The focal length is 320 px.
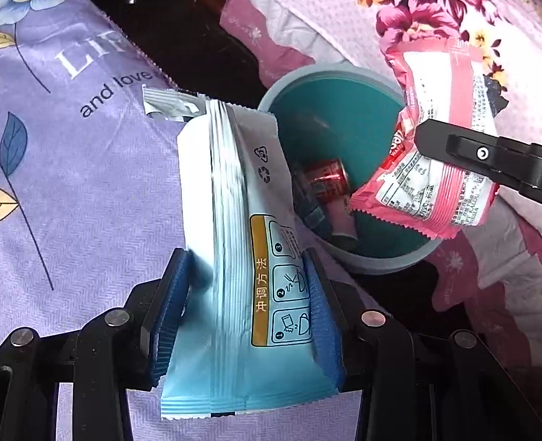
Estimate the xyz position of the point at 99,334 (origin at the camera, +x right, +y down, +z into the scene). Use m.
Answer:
(-0.041, 0.030, 0.068)

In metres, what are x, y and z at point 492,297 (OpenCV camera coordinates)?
(0.443, 0.168, 0.524)

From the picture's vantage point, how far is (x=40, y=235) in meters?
0.168

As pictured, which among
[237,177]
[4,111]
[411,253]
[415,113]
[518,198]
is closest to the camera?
[237,177]

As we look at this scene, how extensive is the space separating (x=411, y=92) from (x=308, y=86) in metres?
0.209

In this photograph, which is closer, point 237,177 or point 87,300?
point 237,177

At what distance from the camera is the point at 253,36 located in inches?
24.03

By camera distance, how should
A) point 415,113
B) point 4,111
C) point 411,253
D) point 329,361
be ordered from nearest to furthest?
point 329,361
point 415,113
point 4,111
point 411,253

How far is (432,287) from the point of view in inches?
24.13

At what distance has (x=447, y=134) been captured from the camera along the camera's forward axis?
0.136m

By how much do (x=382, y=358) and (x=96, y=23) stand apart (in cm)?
32.9

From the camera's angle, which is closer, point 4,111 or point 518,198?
point 4,111

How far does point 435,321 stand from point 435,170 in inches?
22.31

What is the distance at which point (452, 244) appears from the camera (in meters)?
0.531

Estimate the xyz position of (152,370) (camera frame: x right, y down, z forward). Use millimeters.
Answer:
(-27, 37, 68)

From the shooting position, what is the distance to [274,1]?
475 millimetres

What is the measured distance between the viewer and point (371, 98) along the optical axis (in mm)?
372

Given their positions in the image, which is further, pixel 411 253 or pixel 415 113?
pixel 411 253

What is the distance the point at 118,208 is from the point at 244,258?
0.125 meters

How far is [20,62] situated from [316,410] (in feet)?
1.196

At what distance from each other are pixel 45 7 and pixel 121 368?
36.4 centimetres

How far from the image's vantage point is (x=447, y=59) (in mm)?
143

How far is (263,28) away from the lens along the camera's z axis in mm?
567
